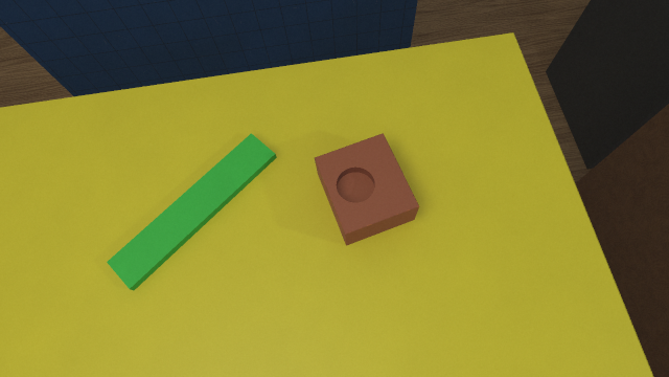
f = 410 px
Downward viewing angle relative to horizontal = 66 deg
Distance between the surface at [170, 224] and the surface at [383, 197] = 185 millimetres
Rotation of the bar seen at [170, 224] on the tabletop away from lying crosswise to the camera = 47 deg
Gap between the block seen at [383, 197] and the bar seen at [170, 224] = 43 millimetres
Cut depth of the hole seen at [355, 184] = 9 millimetres
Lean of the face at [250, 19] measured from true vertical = 0 deg
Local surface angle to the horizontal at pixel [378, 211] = 0 deg
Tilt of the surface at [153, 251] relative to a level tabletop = 0 deg
